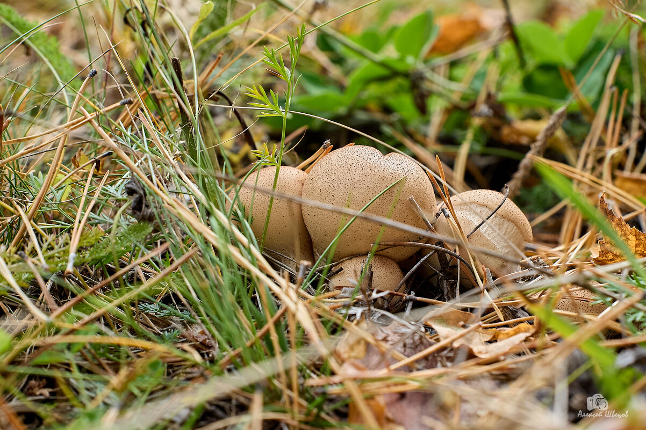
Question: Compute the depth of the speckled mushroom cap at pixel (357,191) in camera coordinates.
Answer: 21.1 centimetres

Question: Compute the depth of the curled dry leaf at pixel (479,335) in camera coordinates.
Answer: 19.7 centimetres

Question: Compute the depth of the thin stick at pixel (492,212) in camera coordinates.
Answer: 22.9 centimetres

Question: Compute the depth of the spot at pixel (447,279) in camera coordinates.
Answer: 22.5 centimetres

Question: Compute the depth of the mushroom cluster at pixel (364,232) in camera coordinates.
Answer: 21.2 centimetres

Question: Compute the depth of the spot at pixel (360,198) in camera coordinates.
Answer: 21.1 centimetres

